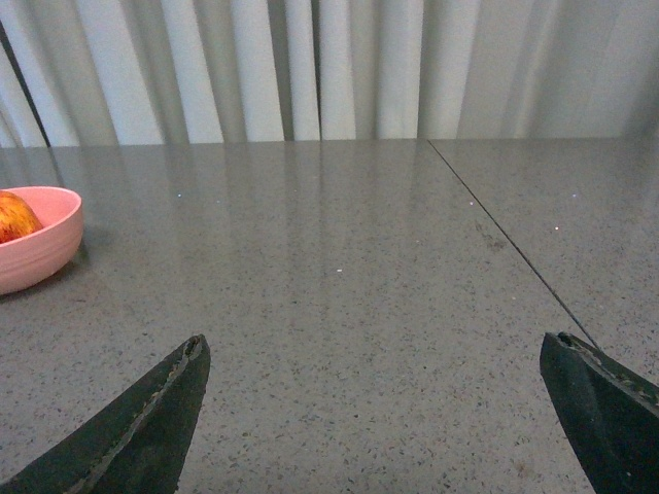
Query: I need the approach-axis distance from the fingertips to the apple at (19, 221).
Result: Around 23 centimeters forward.
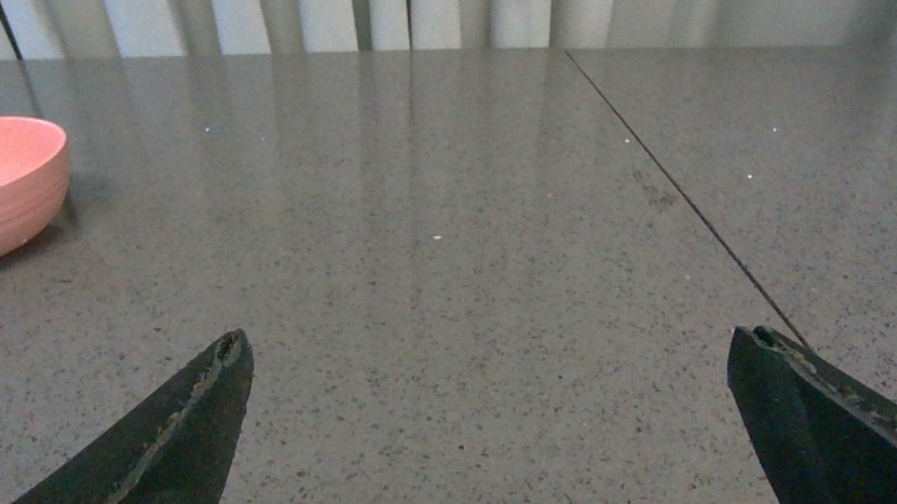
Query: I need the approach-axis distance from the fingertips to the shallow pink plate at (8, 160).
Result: Around 27 centimeters forward.
